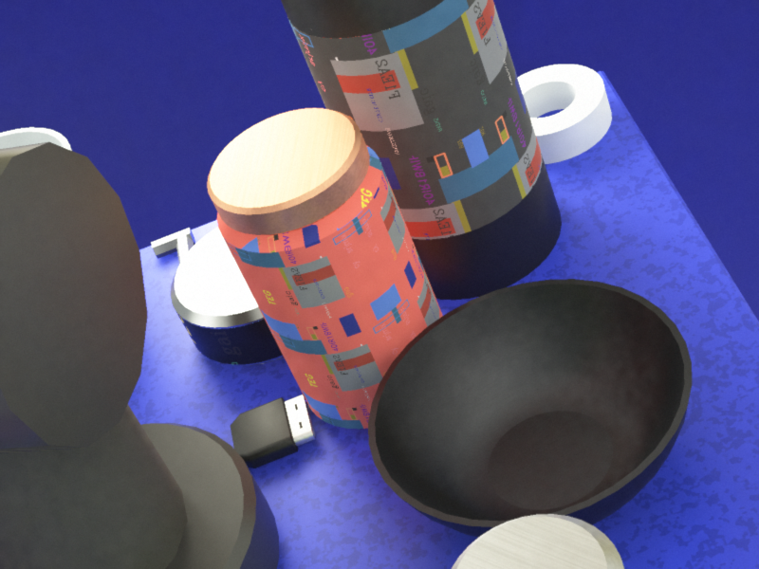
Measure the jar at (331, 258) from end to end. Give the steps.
True size ≈ 11.9 cm
Edges: (261, 121), (387, 368)
Size in the image = sqrt((387 - 261)^2 + (368 - 121)^2) = 277 px
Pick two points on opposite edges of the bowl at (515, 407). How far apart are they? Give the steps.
True size ≈ 13.2 cm
Edges: (368, 424), (690, 389)
Size in the image = sqrt((690 - 368)^2 + (424 - 389)^2) = 324 px
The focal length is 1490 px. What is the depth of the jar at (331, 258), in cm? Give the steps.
Depth = focal length * true size / size in the image = 1490 * 11.9 / 277 = 64.0 cm
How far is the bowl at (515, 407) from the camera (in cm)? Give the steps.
Depth = focal length * true size / size in the image = 1490 * 13.2 / 324 = 60.7 cm
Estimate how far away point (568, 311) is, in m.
0.644
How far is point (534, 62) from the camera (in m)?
2.201
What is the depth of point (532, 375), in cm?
65.3
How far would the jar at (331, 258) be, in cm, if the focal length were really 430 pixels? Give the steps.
Depth = focal length * true size / size in the image = 430 * 11.9 / 277 = 18.5 cm
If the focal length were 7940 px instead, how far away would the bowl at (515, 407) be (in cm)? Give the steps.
Depth = focal length * true size / size in the image = 7940 * 13.2 / 324 = 323.5 cm
